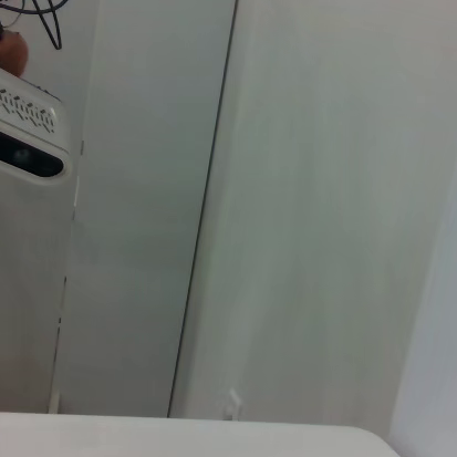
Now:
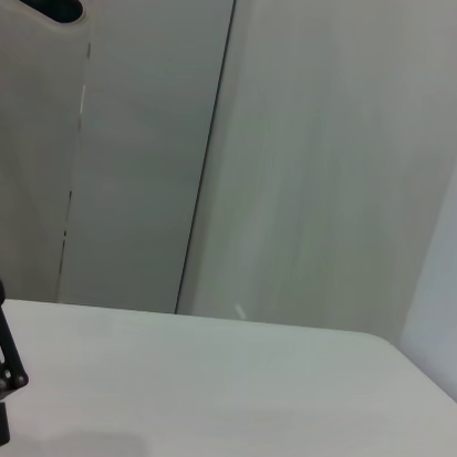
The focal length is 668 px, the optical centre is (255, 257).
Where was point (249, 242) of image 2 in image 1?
[241, 324]
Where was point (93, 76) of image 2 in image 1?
[86, 169]
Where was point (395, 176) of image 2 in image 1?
[378, 261]
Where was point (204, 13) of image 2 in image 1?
[191, 107]
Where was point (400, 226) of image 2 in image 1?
[385, 309]
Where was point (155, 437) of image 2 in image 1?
out of view
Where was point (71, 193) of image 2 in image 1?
[65, 281]
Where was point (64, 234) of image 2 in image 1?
[59, 321]
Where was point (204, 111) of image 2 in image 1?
[194, 197]
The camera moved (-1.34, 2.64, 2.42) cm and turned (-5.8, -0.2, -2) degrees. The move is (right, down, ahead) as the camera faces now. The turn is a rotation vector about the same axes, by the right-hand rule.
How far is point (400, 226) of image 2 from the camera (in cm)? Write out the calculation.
Match in image 1: (385, 309)
Lens distortion: small
With the camera's turn undone = (385, 309) rotated by (5.8, 0.2, 2) degrees = (386, 246)
Disparity in y = 246 - 226 = 20 px
Pixels from centre = 246 - 257 = -11 px
Depth = (focal length * move down - pixels from centre * move ahead) / disparity = (668 * 2.64 - (-11) * 2.42) / 20 = (1763.52 - (-26.62)) / 20 = 1790.14 / 20 = 89.5 cm
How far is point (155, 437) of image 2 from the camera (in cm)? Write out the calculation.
Match in image 1: out of view, so can't triangulate
Estimated depth ~ 48.5 cm
